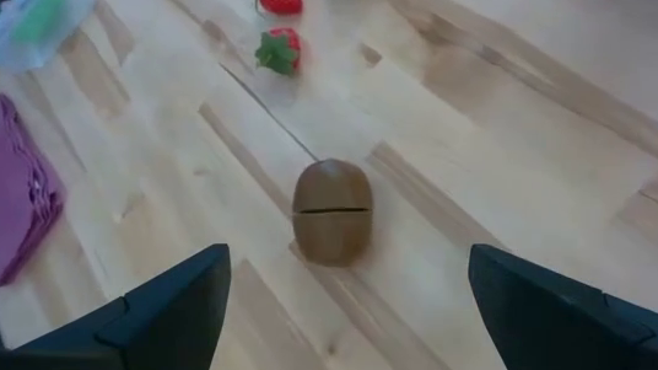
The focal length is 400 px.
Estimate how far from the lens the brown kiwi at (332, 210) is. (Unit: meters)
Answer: 0.23 meters.
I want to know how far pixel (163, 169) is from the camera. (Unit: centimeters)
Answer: 36 centimeters.
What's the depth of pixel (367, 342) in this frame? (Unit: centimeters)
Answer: 25 centimeters.
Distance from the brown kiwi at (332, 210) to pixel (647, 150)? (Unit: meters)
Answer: 0.17 meters.
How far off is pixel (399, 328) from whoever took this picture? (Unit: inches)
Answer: 9 inches.
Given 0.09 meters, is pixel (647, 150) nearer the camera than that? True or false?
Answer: False.
